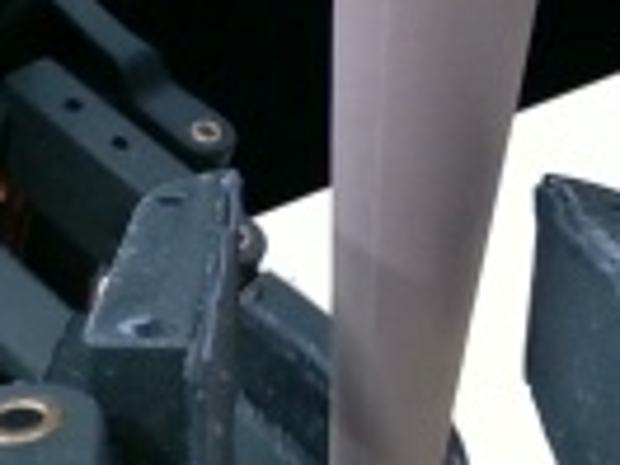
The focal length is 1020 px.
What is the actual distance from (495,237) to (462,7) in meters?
0.460

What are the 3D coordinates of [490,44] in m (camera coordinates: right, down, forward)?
(0.014, -0.014, 0.078)

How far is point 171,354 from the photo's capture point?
73 mm

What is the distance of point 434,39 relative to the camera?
7.7 centimetres

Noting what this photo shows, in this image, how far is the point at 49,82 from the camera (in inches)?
6.70

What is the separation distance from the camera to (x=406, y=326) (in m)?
0.092

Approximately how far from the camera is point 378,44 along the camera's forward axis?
78mm

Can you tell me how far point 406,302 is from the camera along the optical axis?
9.0cm

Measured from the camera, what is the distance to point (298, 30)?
1.223 m

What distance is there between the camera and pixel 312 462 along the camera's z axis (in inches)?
5.67

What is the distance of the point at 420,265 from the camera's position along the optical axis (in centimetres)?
8.7

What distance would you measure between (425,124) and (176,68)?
1.130m

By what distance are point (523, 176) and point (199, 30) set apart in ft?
2.230

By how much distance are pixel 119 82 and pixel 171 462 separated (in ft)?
0.368

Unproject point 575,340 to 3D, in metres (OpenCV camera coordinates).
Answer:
(0.021, 0.009, 0.084)

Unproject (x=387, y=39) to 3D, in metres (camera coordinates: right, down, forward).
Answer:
(0.006, -0.015, 0.078)
